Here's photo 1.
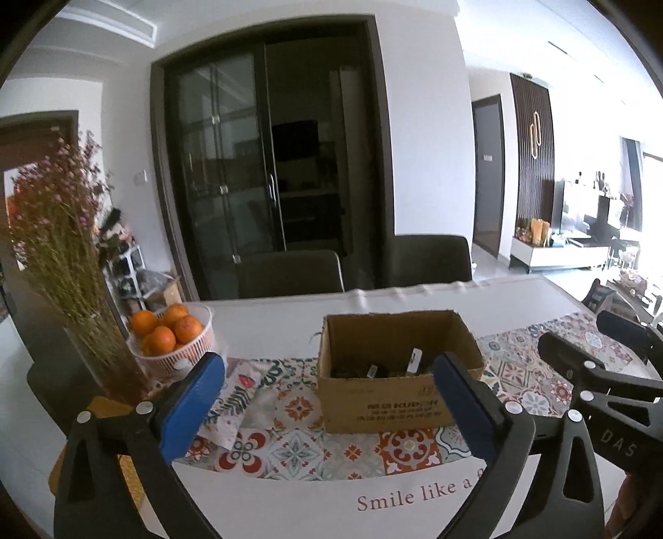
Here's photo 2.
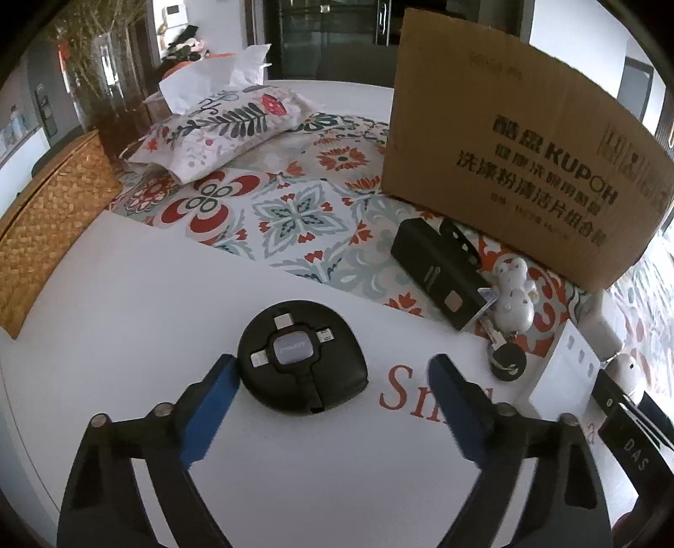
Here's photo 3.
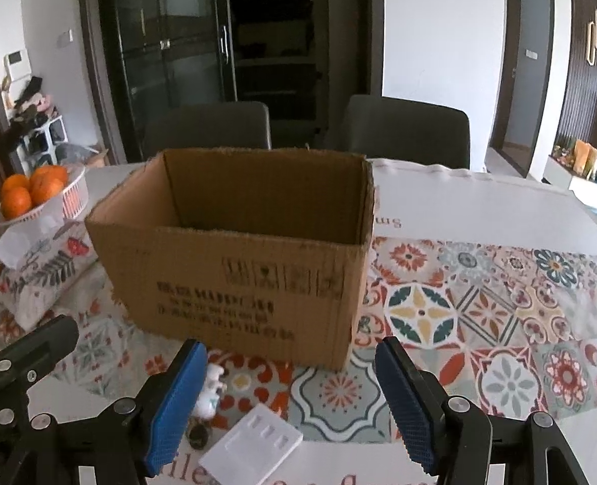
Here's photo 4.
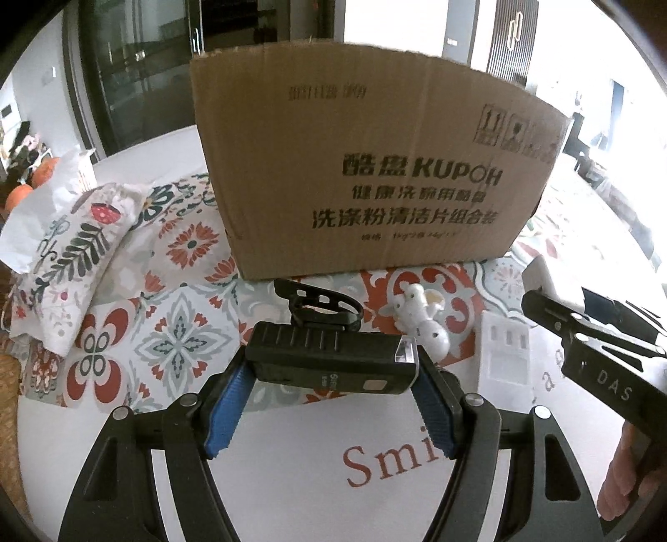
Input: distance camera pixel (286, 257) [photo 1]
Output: 85.6 cm.
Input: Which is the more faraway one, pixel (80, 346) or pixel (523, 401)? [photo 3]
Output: Pixel (80, 346).
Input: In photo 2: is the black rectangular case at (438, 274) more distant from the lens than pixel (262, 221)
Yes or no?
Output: No.
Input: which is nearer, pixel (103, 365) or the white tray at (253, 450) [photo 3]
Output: The white tray at (253, 450).
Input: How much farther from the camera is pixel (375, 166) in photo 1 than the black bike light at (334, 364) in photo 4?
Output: 145.3 cm.
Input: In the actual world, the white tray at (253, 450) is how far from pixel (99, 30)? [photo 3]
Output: 199.3 cm.
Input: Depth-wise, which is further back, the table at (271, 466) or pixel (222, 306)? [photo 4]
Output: Pixel (222, 306).
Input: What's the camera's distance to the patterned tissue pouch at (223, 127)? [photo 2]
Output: 20.3 cm.
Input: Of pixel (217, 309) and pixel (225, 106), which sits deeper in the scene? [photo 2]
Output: Pixel (225, 106).
